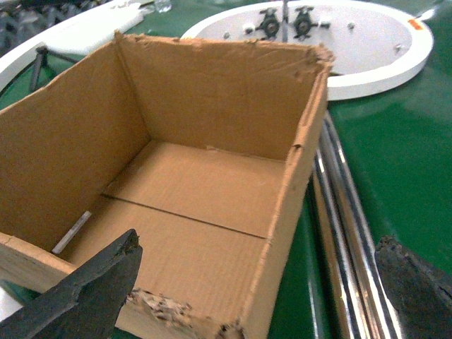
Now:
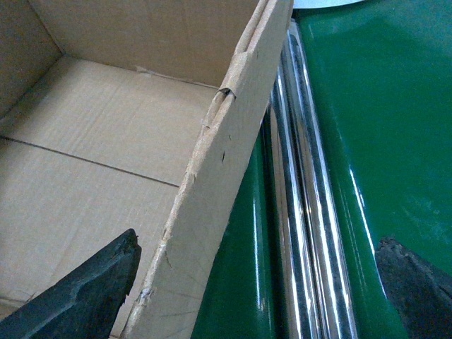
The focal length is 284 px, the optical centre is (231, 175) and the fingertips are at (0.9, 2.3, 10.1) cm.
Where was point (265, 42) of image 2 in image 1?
[315, 121]
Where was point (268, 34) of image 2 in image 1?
[316, 117]
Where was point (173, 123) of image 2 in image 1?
[237, 185]
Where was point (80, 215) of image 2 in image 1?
[167, 254]
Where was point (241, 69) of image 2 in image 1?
[304, 135]
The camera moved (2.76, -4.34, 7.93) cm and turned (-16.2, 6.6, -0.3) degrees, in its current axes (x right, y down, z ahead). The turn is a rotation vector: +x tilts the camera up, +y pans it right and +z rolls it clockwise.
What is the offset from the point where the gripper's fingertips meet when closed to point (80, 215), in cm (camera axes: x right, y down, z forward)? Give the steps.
Match in image 1: (167, 254)
Lens distortion: small
Corrected for the turn = (167, 254) rotated by (16.2, -6.6, 0.3) degrees = (134, 172)
Shift in x = 134 - 80 = 54 px
Pixels from centre = 134 - 231 = -97 px
Depth = (focal length * move right - pixels from centre * move ahead) / shift = (284 * 2.76 - (-97) * 7.93) / 54 = (783.84 - (-769.21)) / 54 = 1553.05 / 54 = 28.8 cm
Right of the camera ~ -15.5 cm
Down from the camera ~ 4.1 cm
From the fingertips = (right, down, depth) - fingertips = (-15.5, 4.1, 28.8) - (0.9, 2.3, 10.1) = (-16.4, 1.8, 18.7) cm
Between the fingers? no
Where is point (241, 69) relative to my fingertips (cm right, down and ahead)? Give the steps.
Match in image 1: (304, 135)
Lens distortion: small
Corrected for the turn = (304, 135) rotated by (16.2, -6.6, 0.3) degrees = (275, 50)
Shift in x = 275 - 241 = 34 px
Pixels from centre = 275 - 231 = 44 px
Depth = (focal length * move right - pixels from centre * move ahead) / shift = (284 * 2.76 - 44 * 7.93) / 34 = (783.84 - 348.92) / 34 = 434.92 / 34 = 12.8 cm
Right of the camera = (x - centre x) * depth / focal length = (241 - 231) * 12.8 / 284 = 0.5 cm
Down from the camera = (y - centre y) * depth / focal length = (69 - 175) * 12.8 / 284 = -4.8 cm
From the fingertips = (right, down, depth) - fingertips = (0.5, -4.8, 12.8) - (0.9, 2.3, 10.1) = (-0.4, -7.1, 2.7) cm
Between the fingers? no
